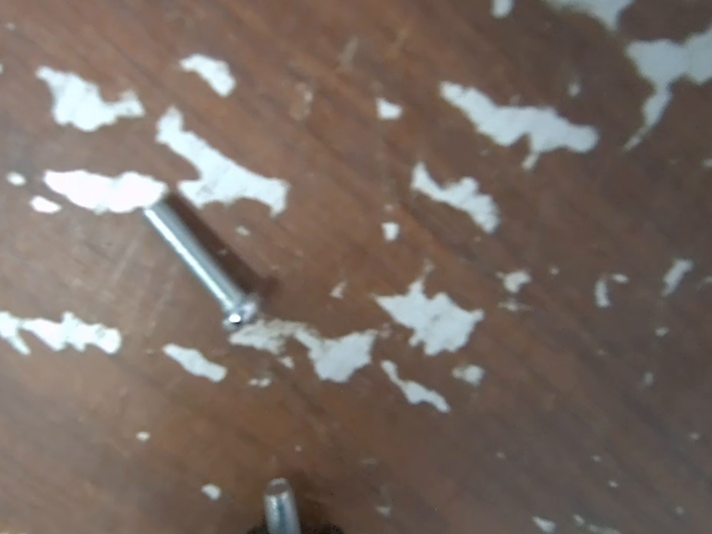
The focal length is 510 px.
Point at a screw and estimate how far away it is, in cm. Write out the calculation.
Location: (240, 303)
Edges: (161, 200), (248, 322)
Size in the image = sqrt((248 - 161)^2 + (322 - 200)^2) = 150 px
Physical size ≈ 2.2 cm
Distance = focal length * physical size / size in the image = 510 * 2.2 / 150 = 7.5 cm
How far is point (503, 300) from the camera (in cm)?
8.3
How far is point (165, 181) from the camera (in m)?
0.079
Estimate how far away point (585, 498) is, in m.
0.094
